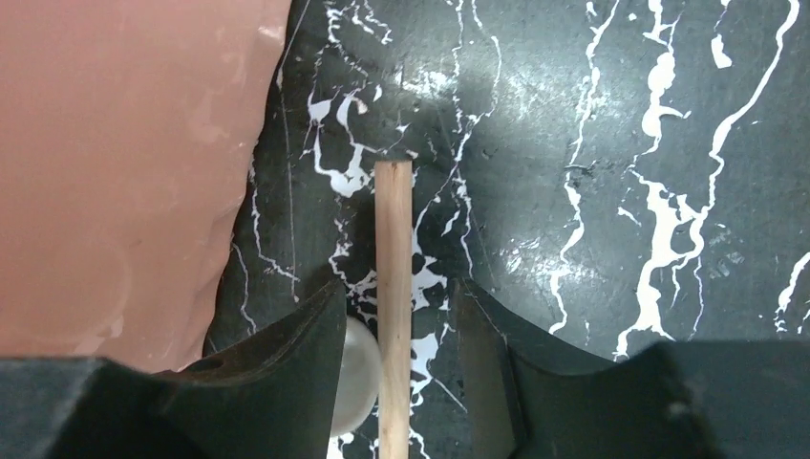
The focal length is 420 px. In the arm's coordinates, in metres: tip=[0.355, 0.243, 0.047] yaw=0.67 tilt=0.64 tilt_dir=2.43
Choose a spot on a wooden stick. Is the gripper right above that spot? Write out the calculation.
Wooden stick: pixel (394, 220)
Spot straight below the gripper: (390, 270)
Error right in the picture: about 0.003 m
Error up in the picture: about 0.021 m
Picture right, in the arm's axes = (cos(yaw), sin(yaw)) = (cos(0.67), sin(0.67)) = (0.784, 0.621)
Picture up, in the arm's axes = (-sin(yaw), cos(yaw)) = (-0.621, 0.784)
Move = error right * picture right + error up * picture up = 0.003 * (0.784, 0.621) + 0.021 * (-0.621, 0.784) = (-0.011, 0.018) m
Goal = tip + move = (0.355, 0.243) + (-0.011, 0.018) = (0.344, 0.261) m
Distance to move = sqrt((-0.011)^2 + 0.018^2) = 0.021 m
Lined up (within 0.02 m)? 0.021 >= 0.02, so no
